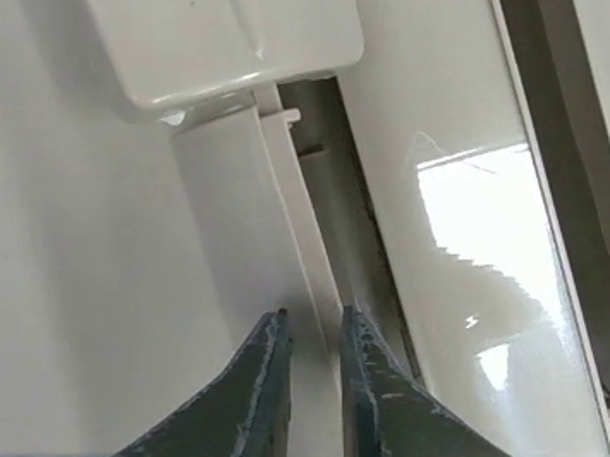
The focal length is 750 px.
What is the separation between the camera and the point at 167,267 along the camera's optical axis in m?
0.163

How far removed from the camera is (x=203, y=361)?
16.4 centimetres

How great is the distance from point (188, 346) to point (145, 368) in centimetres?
1.1

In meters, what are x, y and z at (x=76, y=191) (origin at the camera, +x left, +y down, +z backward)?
(0.050, -0.008, -0.164)

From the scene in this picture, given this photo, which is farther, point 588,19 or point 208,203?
point 588,19

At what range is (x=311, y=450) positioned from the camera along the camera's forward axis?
162 millimetres

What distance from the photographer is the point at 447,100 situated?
0.569ft

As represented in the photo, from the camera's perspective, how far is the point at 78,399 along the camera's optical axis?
0.541ft

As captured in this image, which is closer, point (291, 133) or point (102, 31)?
point (102, 31)

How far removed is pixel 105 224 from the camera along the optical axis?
0.537 feet

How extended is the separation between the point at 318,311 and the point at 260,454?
3.04 inches

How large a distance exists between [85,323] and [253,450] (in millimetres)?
93

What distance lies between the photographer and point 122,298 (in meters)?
0.164

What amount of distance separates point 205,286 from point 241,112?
3.8 centimetres

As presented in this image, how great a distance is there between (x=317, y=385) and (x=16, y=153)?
83 mm

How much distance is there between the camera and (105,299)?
0.164m

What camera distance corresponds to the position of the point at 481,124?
0.575 ft

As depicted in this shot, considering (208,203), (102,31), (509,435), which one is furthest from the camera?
(509,435)

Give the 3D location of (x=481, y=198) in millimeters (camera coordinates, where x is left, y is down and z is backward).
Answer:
(-42, -7, -177)

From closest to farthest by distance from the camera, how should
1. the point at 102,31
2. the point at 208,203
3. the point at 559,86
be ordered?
1. the point at 102,31
2. the point at 208,203
3. the point at 559,86

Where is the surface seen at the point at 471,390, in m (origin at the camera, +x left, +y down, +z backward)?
(-0.042, 0.041, -0.184)

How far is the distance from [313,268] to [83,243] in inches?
2.00

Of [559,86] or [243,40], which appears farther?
[559,86]
